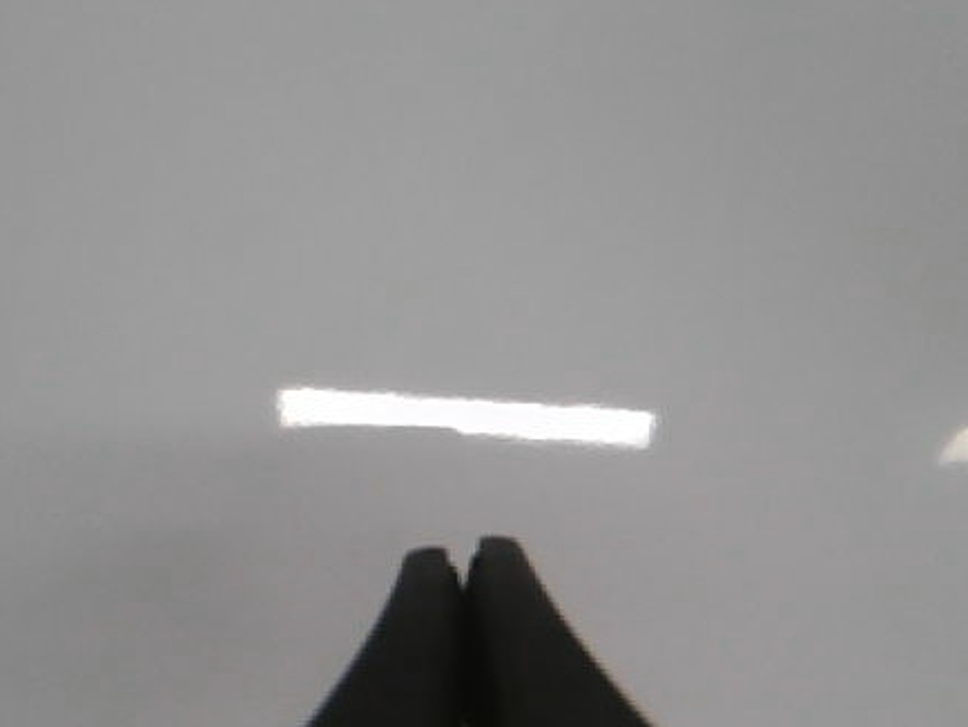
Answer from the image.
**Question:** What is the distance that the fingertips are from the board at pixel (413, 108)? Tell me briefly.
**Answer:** That's about 11.2 centimeters.

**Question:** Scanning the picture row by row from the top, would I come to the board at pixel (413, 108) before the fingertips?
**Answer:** Yes.

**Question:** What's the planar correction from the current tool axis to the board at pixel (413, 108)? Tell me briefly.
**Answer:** Shift 0.9 centimeters left and 3.8 centimeters up.

